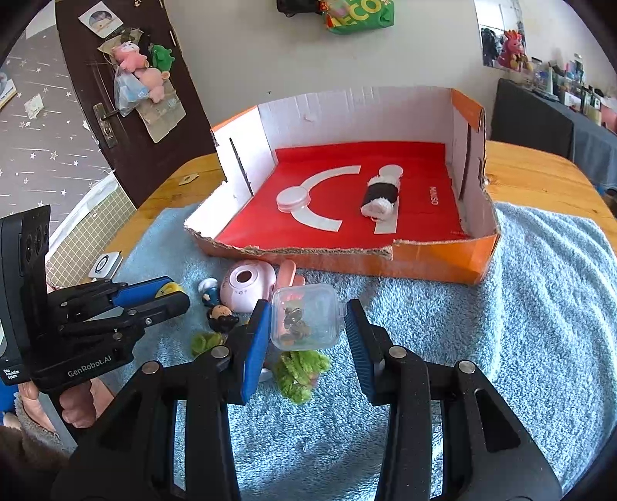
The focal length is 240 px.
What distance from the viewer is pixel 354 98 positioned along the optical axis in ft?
0.86

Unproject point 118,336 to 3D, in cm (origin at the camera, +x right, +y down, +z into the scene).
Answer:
(-11.1, 5.3, 10.1)

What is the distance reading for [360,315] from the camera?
0.324 feet

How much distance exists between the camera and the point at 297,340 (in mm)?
110

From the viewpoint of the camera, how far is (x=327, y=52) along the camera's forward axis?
0.94m

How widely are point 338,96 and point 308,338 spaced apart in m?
0.29

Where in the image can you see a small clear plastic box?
[307, 316]

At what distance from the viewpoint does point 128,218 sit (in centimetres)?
95.7

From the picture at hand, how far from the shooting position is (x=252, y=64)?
1.09m

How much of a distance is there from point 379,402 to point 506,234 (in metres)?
0.21

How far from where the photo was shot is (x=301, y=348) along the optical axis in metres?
0.11

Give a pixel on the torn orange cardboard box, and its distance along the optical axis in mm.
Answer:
(424, 262), 142 mm

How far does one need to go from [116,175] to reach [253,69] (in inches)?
38.68

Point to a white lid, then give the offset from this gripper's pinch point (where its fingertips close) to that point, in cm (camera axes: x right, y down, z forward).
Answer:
[292,199], offset (-1.7, -9.0, 13.6)

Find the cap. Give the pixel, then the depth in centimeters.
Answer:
[170,289], 16.7 centimeters

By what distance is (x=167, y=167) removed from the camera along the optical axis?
1233mm

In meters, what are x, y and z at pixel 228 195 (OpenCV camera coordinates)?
(-0.097, -0.064, 0.279)

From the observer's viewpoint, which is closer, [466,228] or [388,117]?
[466,228]

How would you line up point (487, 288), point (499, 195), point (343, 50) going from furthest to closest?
point (343, 50) > point (499, 195) > point (487, 288)

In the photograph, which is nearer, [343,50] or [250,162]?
[250,162]

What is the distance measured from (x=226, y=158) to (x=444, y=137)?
27.8 centimetres

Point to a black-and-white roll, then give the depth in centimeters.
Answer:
(380, 197), 21.9 centimeters

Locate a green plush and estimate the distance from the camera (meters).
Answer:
[301, 370], 0.129 meters
